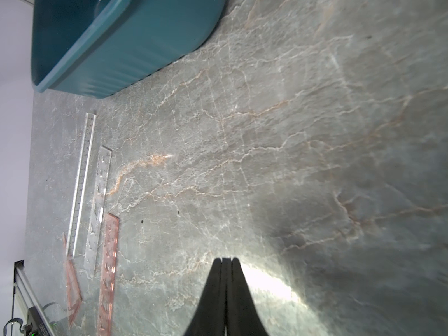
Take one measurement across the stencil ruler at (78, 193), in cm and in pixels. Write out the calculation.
Actual size ≈ 21.6 cm
Edge pixels: (69, 257), (91, 113)
Size in the image = √((91 - 69)² + (257 - 113)²) = 146 px
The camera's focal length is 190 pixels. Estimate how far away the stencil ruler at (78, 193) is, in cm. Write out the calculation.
Distance from the camera = focal length · actual size / size in the image = 190 · 21.6 / 146 = 28.1 cm
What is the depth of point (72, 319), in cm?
28.4
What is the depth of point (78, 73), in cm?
16.5
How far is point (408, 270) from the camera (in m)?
0.079
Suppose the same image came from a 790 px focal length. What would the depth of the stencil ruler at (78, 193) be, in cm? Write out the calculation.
Distance from the camera = focal length · actual size / size in the image = 790 · 21.6 / 146 = 116.9 cm
